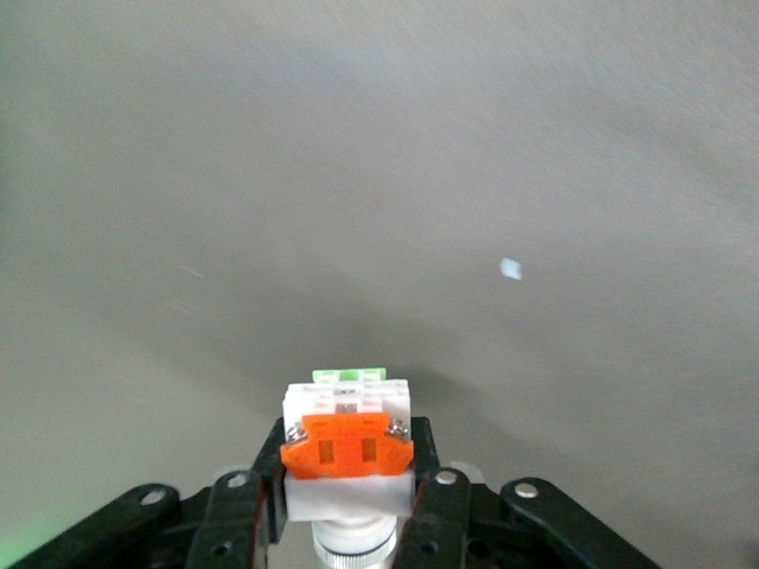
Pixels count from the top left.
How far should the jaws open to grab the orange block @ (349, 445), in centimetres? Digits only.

1.8

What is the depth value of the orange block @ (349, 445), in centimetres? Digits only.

12.7

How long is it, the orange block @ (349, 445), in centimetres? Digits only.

3.7

